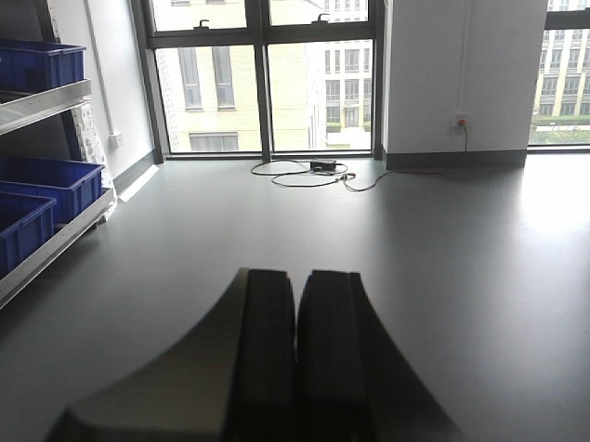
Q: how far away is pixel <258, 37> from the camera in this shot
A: 9.9 feet
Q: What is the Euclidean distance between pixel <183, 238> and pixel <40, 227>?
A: 2.1 feet
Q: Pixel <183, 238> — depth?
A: 7.6 feet
